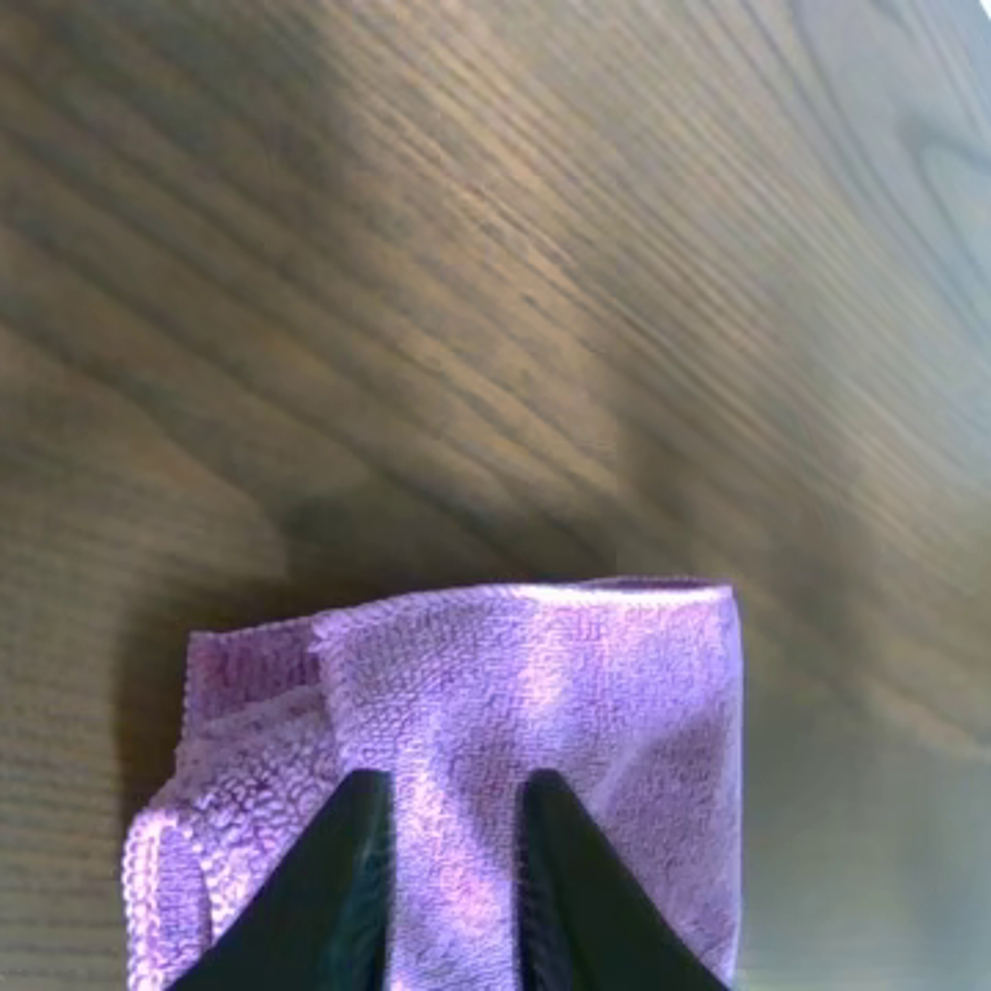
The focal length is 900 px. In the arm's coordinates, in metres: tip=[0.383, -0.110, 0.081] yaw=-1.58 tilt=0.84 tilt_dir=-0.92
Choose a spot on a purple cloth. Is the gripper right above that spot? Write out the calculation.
Purple cloth: pixel (469, 686)
Where the gripper would land: (109, 684)
Offset right in the image: about 0.047 m
Offset up in the image: about 0.001 m
Image right, in the arm's axes = (cos(yaw), sin(yaw)) = (cos(-1.58), sin(-1.58)) = (-0.009, -1.000)
Image up, in the arm's axes = (-sin(yaw), cos(yaw)) = (1.000, -0.009)
Move = offset right * image right + offset up * image up = 0.047 * (-0.009, -1.000) + 0.001 * (1.000, -0.009) = (0.001, -0.047) m
New position = tip + move = (0.383, -0.110) + (0.001, -0.047) = (0.384, -0.157) m
Length of the move = sqrt(0.001^2 + (-0.047)^2) = 0.047 m
Lined up (within 0.02 m)? 0.047 >= 0.02, so no
